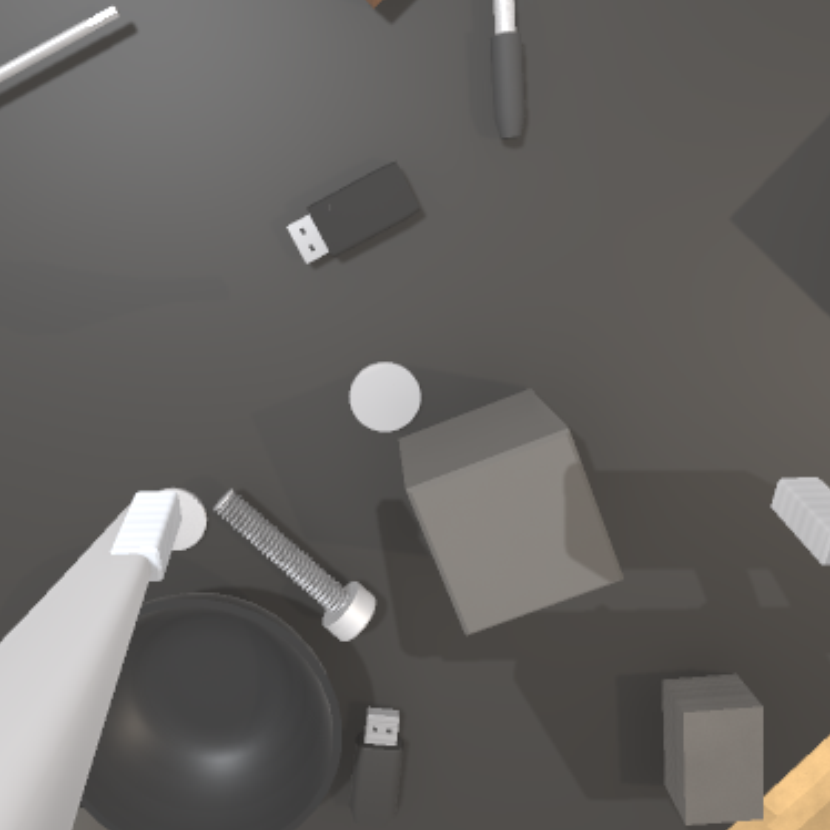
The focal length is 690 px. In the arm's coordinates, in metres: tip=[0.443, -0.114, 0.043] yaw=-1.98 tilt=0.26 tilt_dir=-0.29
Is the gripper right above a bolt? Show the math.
Bolt: at (309, 573)
Where the gripper would land: (425, 363)
Gap right in the picture: about -0.042 m
Gap up in the picture: about -0.072 m
Picture right, in the arm's axes = (cos(yaw), sin(yaw)) = (cos(-1.98), sin(-1.98)) = (-0.398, -0.917)
Picture up, in the arm's axes = (-sin(yaw), cos(yaw)) = (0.917, -0.398)
Move = gap right * picture right + gap up * picture up = -0.042 * (-0.398, -0.917) + (-0.072) * (0.917, -0.398) = (-0.049, 0.067) m
Goal = tip + move = (0.443, -0.114) + (-0.049, 0.067) = (0.394, -0.047) m
Length of the move = sqrt((-0.049)^2 + 0.067^2) = 0.083 m
Lined up (within 0.02 m)? 0.083 >= 0.02, so no
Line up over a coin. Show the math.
Coin: at (385, 396)
Where the gripper would land: (425, 363)
Gap right in the picture: about -0.014 m
Gap up in the picture: about -0.010 m
Picture right, in the arm's axes = (cos(yaw), sin(yaw)) = (cos(-1.98), sin(-1.98)) = (-0.398, -0.917)
Picture up, in the arm's axes = (-sin(yaw), cos(yaw)) = (0.917, -0.398)
Move = gap right * picture right + gap up * picture up = -0.014 * (-0.398, -0.917) + (-0.010) * (0.917, -0.398) = (-0.004, 0.017) m
Goal = tip + move = (0.443, -0.114) + (-0.004, 0.017) = (0.439, -0.097) m
Length of the move = sqrt((-0.004)^2 + 0.017^2) = 0.017 m
Lined up before the move (within 0.02 m)? 0.017 < 0.02, so yes
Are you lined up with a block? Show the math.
Block: at (507, 511)
Where the gripper would land: (425, 363)
Gap right in the picture: about 0.020 m
Gap up in the picture: about -0.033 m
Picture right, in the arm's axes = (cos(yaw), sin(yaw)) = (cos(-1.98), sin(-1.98)) = (-0.398, -0.917)
Picture up, in the arm's axes = (-sin(yaw), cos(yaw)) = (0.917, -0.398)
Move = gap right * picture right + gap up * picture up = 0.020 * (-0.398, -0.917) + (-0.033) * (0.917, -0.398) = (-0.038, -0.005) m
Goal = tip + move = (0.443, -0.114) + (-0.038, -0.005) = (0.405, -0.119) m
Length of the move = sqrt((-0.038)^2 + (-0.005)^2) = 0.038 m
Lined up (within 0.02 m)? 0.038 >= 0.02, so no
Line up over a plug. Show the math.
Plug: at (353, 214)
Where the gripper would land: (425, 363)
Gap right in the picture: about -0.024 m
Gap up in the picture: about 0.052 m
Picture right, in the arm's axes = (cos(yaw), sin(yaw)) = (cos(-1.98), sin(-1.98)) = (-0.398, -0.917)
Picture up, in the arm's axes = (-sin(yaw), cos(yaw)) = (0.917, -0.398)
Move = gap right * picture right + gap up * picture up = -0.024 * (-0.398, -0.917) + 0.052 * (0.917, -0.398) = (0.057, 0.001) m
Goal = tip + move = (0.443, -0.114) + (0.057, 0.001) = (0.500, -0.113) m
Length of the move = sqrt(0.057^2 + 0.001^2) = 0.057 m
Lined up before the move (within 0.02 m)? 0.057 >= 0.02, so no
